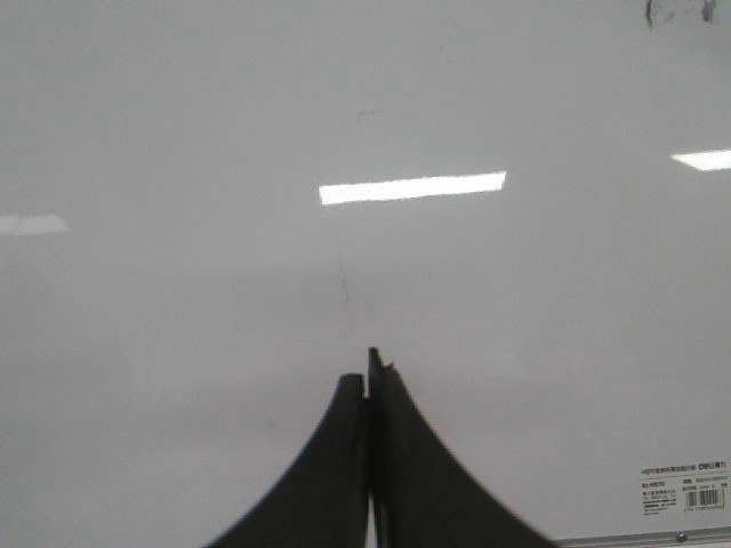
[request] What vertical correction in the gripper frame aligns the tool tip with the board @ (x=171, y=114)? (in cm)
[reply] 3.6 cm up.
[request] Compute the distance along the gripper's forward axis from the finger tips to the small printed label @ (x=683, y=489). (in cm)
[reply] 15.7 cm.
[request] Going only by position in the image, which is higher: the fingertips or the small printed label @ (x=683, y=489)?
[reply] The fingertips.
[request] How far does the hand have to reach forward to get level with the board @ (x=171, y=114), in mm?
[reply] 232 mm.
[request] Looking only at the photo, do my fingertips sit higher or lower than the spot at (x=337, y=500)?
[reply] Higher.
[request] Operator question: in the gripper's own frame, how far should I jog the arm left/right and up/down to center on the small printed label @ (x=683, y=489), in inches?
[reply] 7.0 in right, 6.3 in down.
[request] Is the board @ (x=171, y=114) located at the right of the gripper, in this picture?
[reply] Nope.
